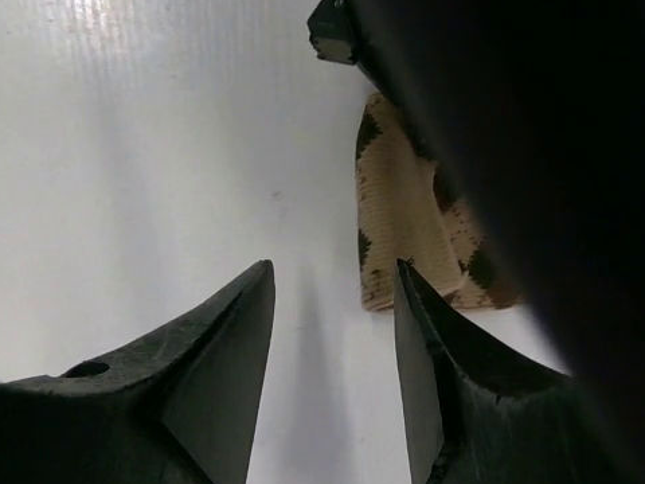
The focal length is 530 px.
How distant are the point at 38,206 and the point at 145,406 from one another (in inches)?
5.98

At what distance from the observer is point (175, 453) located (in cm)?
7.4

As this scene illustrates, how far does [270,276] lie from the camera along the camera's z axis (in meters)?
0.148

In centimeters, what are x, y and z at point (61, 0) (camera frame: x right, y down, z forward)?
(-8.8, -8.1, 17.7)

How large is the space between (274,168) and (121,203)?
5.6 cm

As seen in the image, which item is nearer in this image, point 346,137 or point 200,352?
point 200,352

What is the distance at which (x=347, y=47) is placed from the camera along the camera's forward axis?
0.326 ft

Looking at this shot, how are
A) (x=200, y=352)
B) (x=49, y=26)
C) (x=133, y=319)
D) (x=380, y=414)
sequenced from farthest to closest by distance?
(x=380, y=414)
(x=133, y=319)
(x=49, y=26)
(x=200, y=352)

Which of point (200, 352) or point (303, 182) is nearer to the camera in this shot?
point (200, 352)

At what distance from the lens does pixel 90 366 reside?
80mm

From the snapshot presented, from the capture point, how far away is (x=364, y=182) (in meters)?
0.177

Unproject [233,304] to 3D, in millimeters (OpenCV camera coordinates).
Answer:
(-18, 13, 110)

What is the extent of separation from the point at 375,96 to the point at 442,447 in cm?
14.0

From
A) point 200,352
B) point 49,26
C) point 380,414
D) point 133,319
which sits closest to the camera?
point 200,352

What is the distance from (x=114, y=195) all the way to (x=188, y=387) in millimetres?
132

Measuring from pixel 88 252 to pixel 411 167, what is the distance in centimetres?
11.9

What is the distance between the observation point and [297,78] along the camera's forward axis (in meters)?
0.192

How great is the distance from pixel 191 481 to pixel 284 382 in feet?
0.440

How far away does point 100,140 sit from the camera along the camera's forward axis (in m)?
0.187

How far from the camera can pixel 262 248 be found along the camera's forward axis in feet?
0.665

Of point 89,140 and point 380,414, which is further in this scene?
point 380,414

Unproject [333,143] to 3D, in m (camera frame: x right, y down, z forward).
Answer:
(0.004, -0.037, 0.198)

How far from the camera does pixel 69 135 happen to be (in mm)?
186
